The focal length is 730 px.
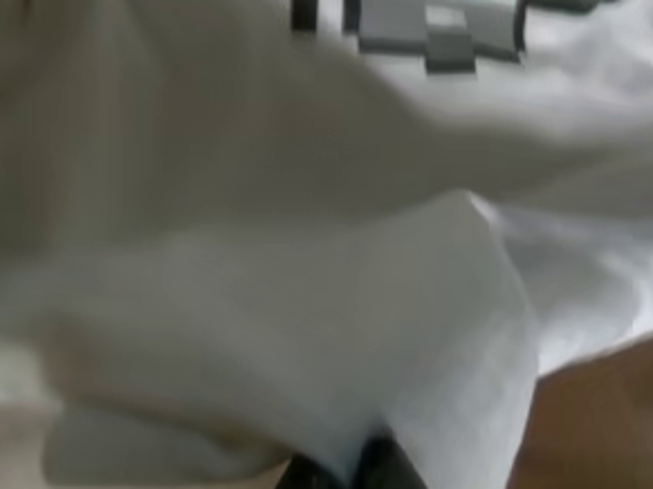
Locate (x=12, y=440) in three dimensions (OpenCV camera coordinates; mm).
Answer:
(-93, 58, 220)

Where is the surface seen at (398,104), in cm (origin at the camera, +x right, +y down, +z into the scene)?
(2.6, -5.0, 25.7)

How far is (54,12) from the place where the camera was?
21.0 centimetres

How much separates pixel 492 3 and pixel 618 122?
0.08 m

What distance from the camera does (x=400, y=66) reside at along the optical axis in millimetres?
255

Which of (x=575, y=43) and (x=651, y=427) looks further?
(x=651, y=427)

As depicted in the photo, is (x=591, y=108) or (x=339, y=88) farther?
(x=591, y=108)

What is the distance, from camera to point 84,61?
0.21m

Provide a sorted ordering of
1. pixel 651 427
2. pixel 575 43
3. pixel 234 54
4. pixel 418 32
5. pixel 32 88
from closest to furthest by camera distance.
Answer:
pixel 32 88
pixel 234 54
pixel 418 32
pixel 575 43
pixel 651 427

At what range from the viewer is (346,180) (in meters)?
0.25

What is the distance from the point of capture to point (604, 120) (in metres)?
0.30

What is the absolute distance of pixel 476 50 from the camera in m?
0.27

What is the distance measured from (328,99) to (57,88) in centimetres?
8.6

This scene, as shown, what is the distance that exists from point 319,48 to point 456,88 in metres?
0.06

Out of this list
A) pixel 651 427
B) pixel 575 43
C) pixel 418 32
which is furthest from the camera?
pixel 651 427

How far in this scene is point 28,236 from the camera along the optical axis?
20.7 centimetres

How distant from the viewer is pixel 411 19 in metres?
0.26

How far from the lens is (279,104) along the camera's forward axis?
0.781 ft

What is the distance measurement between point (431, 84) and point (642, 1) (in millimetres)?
116

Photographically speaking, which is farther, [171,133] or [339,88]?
[339,88]

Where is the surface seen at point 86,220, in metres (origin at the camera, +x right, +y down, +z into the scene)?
(-0.069, -0.007, 0.212)

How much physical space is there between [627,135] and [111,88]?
0.21 metres

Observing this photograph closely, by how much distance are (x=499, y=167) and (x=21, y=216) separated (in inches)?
6.66
